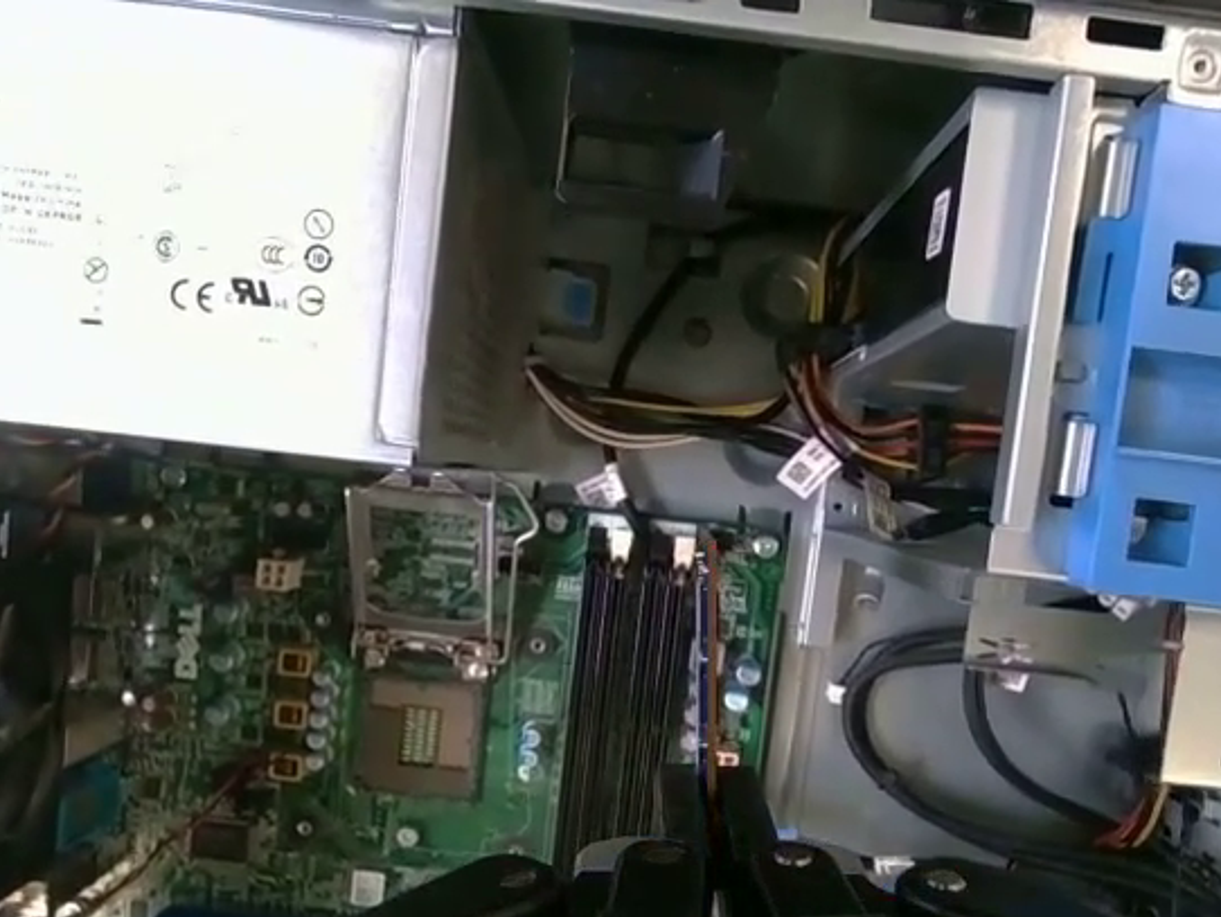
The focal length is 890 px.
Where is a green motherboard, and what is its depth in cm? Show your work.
Position in the image: (321, 753)
Endpoints: (115, 746), (564, 773)
Size in the image = √((564 - 115)² + (773 - 746)²) = 450 px
Real size ≈ 15.8 cm
Distance from the camera = focal length · real size / size in the image = 890 · 15.8 / 450 = 31.2 cm
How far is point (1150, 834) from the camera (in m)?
0.301
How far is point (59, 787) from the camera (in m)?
0.263
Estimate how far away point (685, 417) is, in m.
0.303
